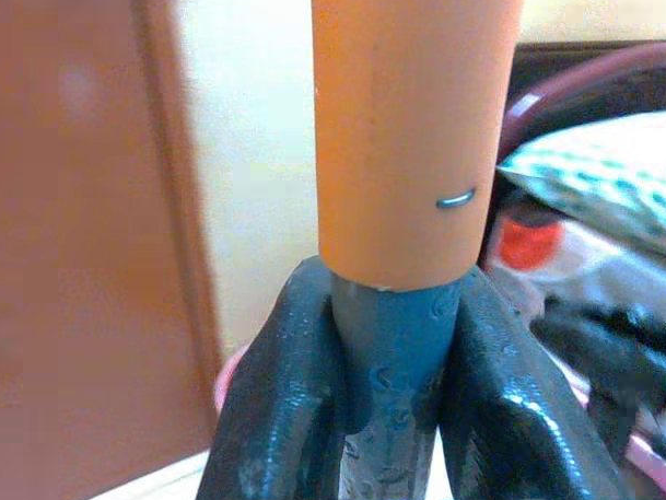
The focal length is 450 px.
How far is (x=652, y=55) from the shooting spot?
826 millimetres

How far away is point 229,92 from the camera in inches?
24.10

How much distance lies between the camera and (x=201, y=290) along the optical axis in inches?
29.37

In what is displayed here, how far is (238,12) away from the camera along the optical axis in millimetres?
572

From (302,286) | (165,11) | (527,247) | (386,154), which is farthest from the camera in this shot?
(527,247)

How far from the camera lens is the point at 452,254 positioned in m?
0.060

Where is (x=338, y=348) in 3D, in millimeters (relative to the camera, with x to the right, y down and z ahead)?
(1, 15, 69)

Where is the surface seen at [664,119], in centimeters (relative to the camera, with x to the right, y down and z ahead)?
(56.8, -22.3, 75.1)

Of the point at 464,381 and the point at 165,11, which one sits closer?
the point at 464,381

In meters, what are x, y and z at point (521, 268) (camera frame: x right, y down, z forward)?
(0.321, 0.032, 0.754)

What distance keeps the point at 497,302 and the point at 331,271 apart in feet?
0.091

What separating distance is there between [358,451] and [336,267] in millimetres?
40

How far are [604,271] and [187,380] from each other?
0.715 metres

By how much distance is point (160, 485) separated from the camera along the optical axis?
89.0 centimetres

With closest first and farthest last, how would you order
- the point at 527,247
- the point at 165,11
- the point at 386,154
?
the point at 386,154 → the point at 165,11 → the point at 527,247

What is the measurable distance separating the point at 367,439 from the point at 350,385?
0.044 ft

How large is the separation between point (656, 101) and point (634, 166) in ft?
1.367

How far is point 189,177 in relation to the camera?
0.644 m

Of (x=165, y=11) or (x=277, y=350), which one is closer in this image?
(x=277, y=350)

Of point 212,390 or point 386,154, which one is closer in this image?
point 386,154

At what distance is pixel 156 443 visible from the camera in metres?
0.854

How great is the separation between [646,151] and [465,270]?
28.47 inches

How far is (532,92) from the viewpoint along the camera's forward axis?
0.749m
